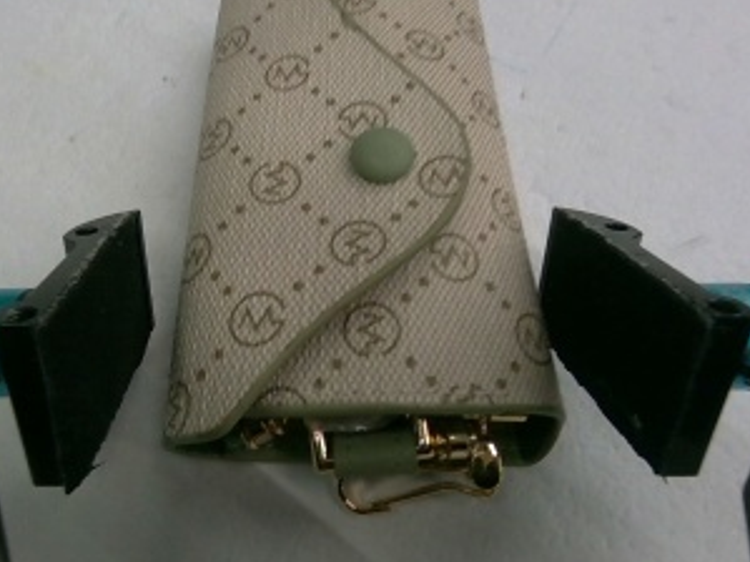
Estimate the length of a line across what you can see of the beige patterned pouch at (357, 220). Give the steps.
Actual size: about 5.5 cm
Endpoints: (195, 203), (521, 238)
Apparent size = sqrt((521 - 195)^2 + (238 - 203)^2) = 328 px
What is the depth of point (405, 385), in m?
0.08
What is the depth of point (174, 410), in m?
0.08
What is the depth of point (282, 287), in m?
0.08
